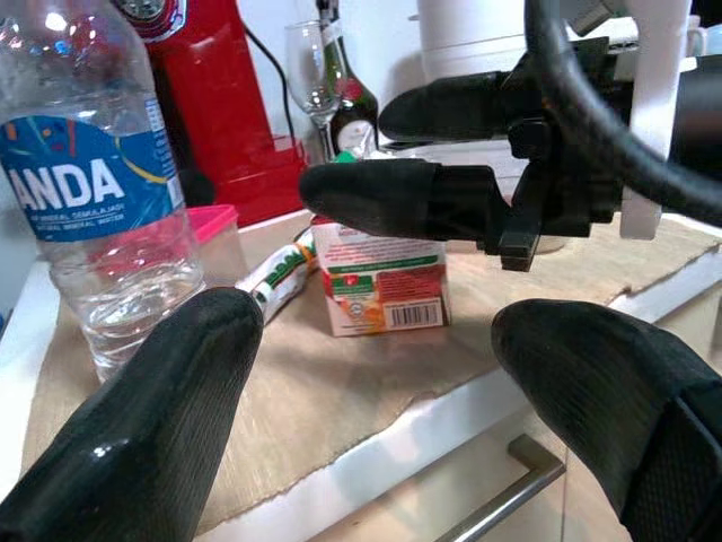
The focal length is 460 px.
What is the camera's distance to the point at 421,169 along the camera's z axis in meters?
0.149

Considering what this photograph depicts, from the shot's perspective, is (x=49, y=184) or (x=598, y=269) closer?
(x=49, y=184)

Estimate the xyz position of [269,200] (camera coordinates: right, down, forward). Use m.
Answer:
(-0.103, -0.075, 0.495)

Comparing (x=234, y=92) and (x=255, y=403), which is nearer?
(x=255, y=403)

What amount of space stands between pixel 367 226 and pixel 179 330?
3.85 inches

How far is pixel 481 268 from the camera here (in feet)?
1.011

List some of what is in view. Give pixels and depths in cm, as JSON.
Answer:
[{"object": "small juice carton", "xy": [378, 290], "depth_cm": 24.7}]

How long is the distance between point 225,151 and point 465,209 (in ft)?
1.242

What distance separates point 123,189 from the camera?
6.78 inches

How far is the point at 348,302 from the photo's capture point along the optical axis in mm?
251

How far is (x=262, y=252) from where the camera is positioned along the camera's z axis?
41.0 centimetres

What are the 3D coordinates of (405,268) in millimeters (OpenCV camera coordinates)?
(21, -1, 240)

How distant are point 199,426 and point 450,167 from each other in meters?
0.111

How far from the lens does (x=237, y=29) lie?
17.71 inches

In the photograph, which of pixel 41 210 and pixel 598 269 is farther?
pixel 598 269

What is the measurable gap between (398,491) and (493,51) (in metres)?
0.534

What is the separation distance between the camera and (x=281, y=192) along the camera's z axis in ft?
1.638

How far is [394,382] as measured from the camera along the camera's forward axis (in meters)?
0.221
